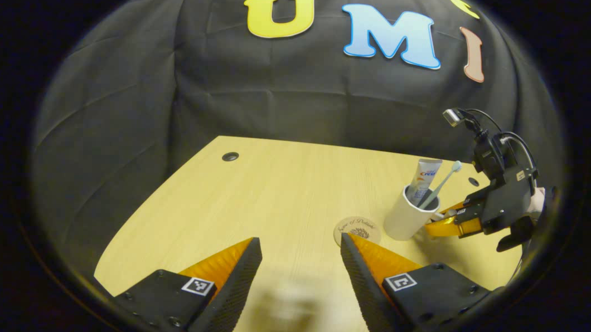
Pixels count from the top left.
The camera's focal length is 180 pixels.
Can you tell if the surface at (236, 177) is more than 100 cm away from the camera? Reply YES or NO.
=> NO.
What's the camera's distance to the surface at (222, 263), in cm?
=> Approximately 9.5 cm.
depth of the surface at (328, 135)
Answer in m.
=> Approximately 0.820 m.
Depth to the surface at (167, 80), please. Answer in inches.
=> Approximately 29.4 in.
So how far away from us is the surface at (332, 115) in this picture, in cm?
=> Approximately 76.7 cm.
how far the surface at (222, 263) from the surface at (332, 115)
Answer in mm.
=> Approximately 780 mm.
